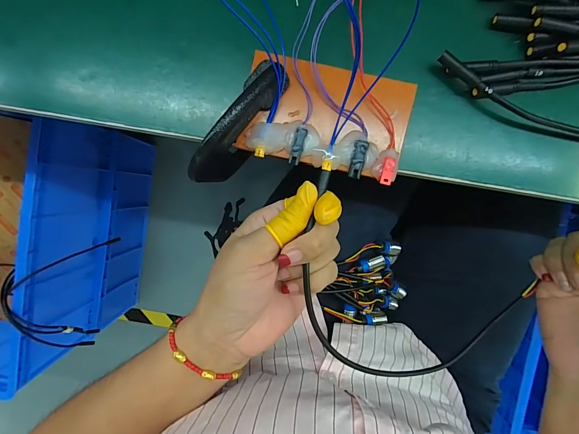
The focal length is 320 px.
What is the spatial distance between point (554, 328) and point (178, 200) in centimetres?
95.6

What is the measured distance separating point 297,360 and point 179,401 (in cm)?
11.9

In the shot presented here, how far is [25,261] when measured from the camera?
1.843ft

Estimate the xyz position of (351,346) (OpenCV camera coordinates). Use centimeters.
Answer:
(6.2, 12.9, 32.5)

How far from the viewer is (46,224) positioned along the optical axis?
0.603 m

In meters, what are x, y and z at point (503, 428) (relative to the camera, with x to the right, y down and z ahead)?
(0.378, 0.375, 0.574)

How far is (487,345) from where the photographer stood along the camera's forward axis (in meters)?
0.372

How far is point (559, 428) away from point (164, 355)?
349mm

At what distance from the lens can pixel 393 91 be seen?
23.1 cm

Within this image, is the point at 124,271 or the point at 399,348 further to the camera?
the point at 124,271

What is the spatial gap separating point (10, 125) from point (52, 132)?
18.9 cm

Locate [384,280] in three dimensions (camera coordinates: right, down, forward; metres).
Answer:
(0.117, 0.078, 0.398)

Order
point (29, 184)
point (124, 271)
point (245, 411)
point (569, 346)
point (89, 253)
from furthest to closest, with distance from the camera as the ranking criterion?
point (124, 271), point (89, 253), point (29, 184), point (569, 346), point (245, 411)

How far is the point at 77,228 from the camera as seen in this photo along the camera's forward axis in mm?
693

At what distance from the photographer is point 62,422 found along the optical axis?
0.846 feet

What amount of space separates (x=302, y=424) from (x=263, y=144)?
0.610ft

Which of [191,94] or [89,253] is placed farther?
[89,253]

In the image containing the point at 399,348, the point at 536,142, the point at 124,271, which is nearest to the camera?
the point at 536,142

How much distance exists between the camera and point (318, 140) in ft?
0.773

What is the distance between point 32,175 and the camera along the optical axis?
0.550 metres

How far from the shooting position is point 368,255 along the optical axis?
38.3 centimetres

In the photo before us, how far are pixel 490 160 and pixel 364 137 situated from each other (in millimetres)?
98

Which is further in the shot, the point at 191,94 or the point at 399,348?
the point at 399,348
